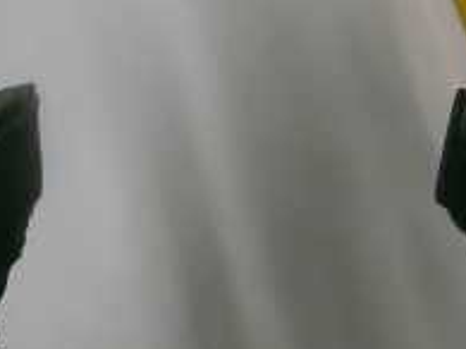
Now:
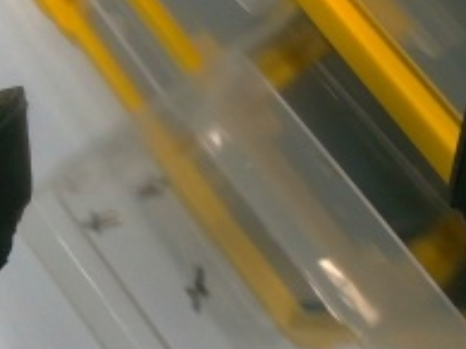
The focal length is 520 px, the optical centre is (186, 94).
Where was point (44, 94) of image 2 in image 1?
hidden
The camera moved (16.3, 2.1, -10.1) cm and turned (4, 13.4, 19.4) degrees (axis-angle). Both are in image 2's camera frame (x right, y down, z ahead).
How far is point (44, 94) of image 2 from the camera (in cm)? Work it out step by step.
Match in image 1: hidden, so can't triangulate
Estimated depth: about 34.0 cm
